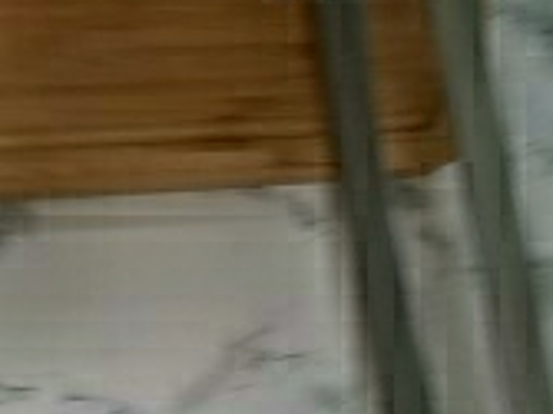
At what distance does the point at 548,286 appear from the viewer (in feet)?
1.433

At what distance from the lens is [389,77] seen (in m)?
0.413

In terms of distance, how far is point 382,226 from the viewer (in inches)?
15.12

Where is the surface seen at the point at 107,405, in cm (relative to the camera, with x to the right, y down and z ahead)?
(-6.2, 7.4, 37.8)

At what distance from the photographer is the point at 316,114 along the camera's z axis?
15.86 inches

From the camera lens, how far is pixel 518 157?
0.445 metres

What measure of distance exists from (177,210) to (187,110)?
1.58 inches

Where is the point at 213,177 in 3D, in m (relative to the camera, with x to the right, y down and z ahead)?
(-0.024, -0.011, 0.387)

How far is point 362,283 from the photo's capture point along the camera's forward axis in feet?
1.259

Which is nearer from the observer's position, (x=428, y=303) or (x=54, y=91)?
(x=54, y=91)

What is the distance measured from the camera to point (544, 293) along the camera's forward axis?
0.436 meters

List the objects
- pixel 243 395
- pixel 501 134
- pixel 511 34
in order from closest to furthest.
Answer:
pixel 501 134
pixel 243 395
pixel 511 34

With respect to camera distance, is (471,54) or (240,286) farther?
(240,286)

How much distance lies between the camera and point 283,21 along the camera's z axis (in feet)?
1.336

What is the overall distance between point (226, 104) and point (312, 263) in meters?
0.072

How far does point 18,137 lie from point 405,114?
0.153m

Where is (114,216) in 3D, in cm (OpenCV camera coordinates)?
(-6.3, 0.4, 39.3)

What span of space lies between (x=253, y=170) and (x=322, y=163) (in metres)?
0.028

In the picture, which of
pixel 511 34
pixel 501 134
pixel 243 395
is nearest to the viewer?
pixel 501 134

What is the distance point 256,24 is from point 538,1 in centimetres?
13.5

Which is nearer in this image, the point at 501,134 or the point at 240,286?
the point at 501,134

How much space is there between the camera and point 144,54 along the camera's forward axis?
0.390m
